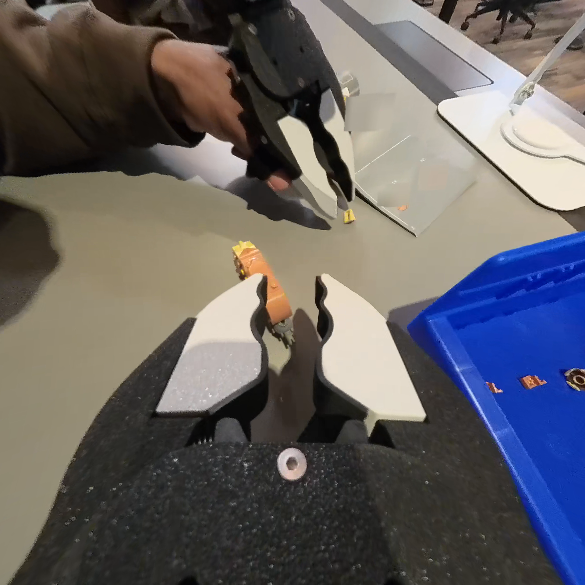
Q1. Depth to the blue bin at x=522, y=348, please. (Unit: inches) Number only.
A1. 7.8

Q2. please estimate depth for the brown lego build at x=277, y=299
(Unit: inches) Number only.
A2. 6.6

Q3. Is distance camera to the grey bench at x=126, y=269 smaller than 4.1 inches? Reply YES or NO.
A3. NO.

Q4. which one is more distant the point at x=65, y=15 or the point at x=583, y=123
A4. point at x=583, y=123

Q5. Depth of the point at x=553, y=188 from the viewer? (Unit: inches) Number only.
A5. 11.1

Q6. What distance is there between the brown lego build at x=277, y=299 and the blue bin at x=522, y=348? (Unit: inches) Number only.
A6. 8.0

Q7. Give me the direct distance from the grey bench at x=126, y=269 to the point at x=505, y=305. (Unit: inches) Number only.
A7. 12.5

